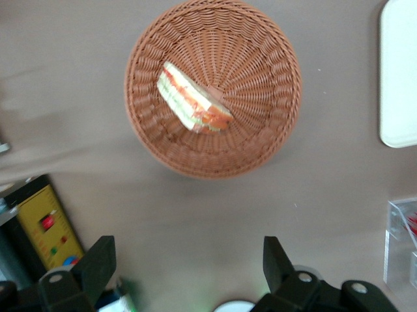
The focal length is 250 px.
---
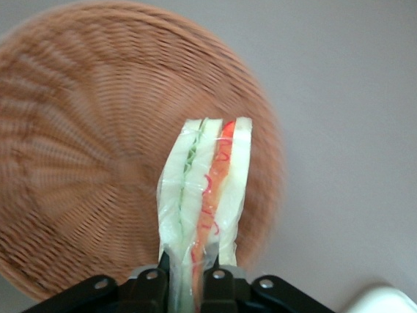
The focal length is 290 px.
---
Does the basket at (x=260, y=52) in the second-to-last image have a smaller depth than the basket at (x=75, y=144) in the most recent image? No
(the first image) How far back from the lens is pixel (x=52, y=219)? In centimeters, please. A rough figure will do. 51 cm
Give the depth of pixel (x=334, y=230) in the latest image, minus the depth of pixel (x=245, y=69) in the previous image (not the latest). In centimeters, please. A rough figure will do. -12 cm
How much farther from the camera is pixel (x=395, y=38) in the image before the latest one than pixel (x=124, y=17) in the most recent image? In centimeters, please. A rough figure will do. 18 cm
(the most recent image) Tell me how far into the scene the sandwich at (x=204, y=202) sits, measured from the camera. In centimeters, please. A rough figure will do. 14 cm
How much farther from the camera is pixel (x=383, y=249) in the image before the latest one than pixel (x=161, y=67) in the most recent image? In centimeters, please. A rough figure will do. 29 cm
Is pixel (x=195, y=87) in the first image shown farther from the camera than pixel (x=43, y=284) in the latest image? Yes
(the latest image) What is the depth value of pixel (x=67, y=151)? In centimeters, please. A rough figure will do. 30 cm
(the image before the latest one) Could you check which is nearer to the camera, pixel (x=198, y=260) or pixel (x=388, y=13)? Pixel (x=388, y=13)
